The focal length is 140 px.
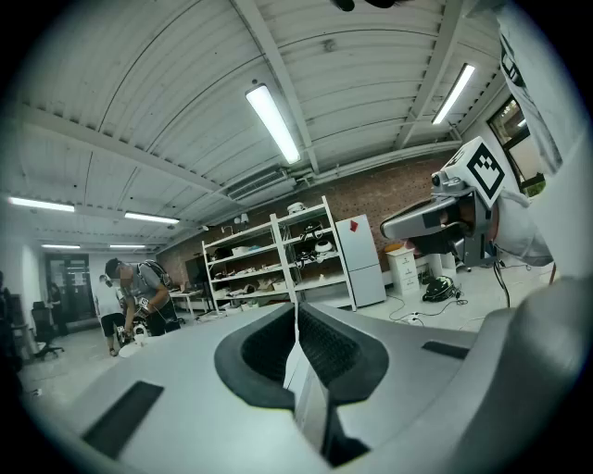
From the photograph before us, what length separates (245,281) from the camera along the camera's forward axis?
3481 mm

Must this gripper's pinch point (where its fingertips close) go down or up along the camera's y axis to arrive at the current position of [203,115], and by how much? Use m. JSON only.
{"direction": "up", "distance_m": 1.495}

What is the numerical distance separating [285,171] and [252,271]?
221.7 centimetres

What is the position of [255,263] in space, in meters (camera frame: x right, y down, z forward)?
(-1.021, 0.761, 3.474)

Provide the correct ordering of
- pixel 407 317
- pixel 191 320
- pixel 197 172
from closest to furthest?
pixel 407 317 < pixel 197 172 < pixel 191 320

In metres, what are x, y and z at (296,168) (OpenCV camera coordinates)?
(0.016, -1.467, 2.968)

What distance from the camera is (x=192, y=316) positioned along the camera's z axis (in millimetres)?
3281

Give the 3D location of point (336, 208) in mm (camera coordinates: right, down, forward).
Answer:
(935, -564, 3075)

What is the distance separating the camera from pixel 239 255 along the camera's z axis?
289.0 centimetres

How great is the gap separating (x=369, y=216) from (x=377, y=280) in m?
1.416

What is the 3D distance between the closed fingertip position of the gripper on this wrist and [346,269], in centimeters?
238.2

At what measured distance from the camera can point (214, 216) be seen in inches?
165.46

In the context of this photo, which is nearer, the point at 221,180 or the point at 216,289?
the point at 221,180

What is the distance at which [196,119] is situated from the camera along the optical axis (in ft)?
4.054

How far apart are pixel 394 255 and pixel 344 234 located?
1.008 m

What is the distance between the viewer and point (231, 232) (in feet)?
10.818

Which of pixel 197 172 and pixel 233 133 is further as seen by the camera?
pixel 197 172

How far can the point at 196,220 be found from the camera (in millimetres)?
4167

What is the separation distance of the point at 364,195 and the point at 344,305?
233.0cm

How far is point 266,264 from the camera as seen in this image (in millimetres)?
3382

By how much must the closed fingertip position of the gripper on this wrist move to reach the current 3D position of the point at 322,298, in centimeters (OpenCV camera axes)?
(56.9, 131.0, 265.2)

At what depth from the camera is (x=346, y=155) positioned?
290.7 centimetres

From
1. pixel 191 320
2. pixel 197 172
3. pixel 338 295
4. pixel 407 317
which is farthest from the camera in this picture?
pixel 191 320

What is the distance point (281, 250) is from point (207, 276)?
2642mm

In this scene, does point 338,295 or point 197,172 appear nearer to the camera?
point 197,172

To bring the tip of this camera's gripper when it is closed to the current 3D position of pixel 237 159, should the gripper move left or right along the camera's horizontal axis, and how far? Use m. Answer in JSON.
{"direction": "left", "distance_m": 1.034}

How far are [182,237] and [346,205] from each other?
5711 millimetres
